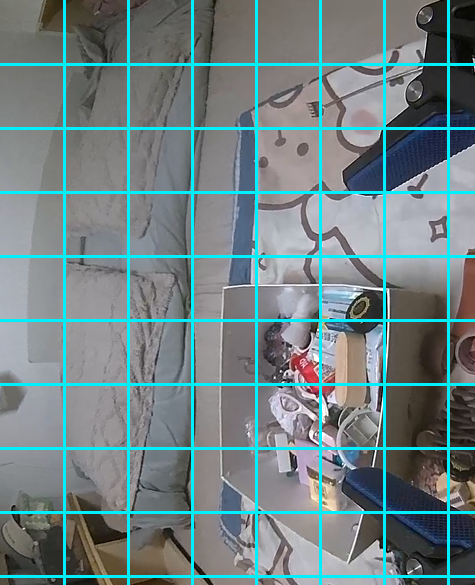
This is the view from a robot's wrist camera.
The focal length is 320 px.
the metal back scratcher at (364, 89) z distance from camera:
37.7 centimetres
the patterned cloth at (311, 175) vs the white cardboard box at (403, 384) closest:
the white cardboard box
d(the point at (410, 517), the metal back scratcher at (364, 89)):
49.8 centimetres
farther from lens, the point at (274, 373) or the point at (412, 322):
the point at (274, 373)
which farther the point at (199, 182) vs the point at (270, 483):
the point at (199, 182)
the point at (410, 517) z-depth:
6.0 centimetres
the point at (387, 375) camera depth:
24.3 centimetres
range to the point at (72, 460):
99.7 centimetres
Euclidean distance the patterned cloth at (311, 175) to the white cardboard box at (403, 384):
34.4 centimetres
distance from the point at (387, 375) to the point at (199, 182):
70.5 centimetres
